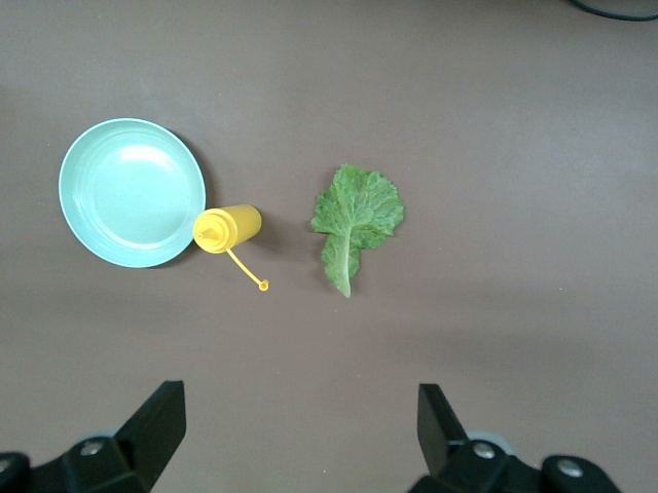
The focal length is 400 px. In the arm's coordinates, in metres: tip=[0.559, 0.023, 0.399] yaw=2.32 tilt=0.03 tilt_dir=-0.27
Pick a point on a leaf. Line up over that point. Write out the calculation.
Leaf: at (360, 211)
Spot straight below the gripper: (328, 255)
Error right in the picture ≈ 0.042 m
Error up in the picture ≈ 0.059 m
Picture right, in the arm's axes = (cos(yaw), sin(yaw)) = (cos(2.32), sin(2.32)) = (-0.681, 0.732)
Picture up, in the arm's axes = (-sin(yaw), cos(yaw)) = (-0.732, -0.681)
Move = error right × picture right + error up × picture up = 0.042 × (-0.681, 0.732) + 0.059 × (-0.732, -0.681) = (-0.072, -0.009) m
New position = tip + move = (0.559, 0.023) + (-0.072, -0.009) = (0.487, 0.014) m
Distance to move = √((-0.072)² + (-0.009)²) = 0.073 m
Already lined up (within 0.02 m)? 0.073 ≥ 0.02, so no
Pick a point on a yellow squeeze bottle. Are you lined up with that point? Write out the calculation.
Yellow squeeze bottle: at (222, 228)
Spot straight below the gripper: (328, 255)
Error right in the picture ≈ -0.104 m
Error up in the picture ≈ 0.049 m
Picture right, in the arm's axes = (cos(yaw), sin(yaw)) = (cos(2.32), sin(2.32)) = (-0.681, 0.732)
Picture up, in the arm's axes = (-sin(yaw), cos(yaw)) = (-0.732, -0.681)
Move = error right × picture right + error up × picture up = -0.104 × (-0.681, 0.732) + 0.049 × (-0.732, -0.681) = (0.035, -0.109) m
New position = tip + move = (0.559, 0.023) + (0.035, -0.109) = (0.594, -0.086) m
Distance to move = √(0.035² + (-0.109)²) = 0.114 m
Lined up (within 0.02 m)? 0.114 ≥ 0.02, so no
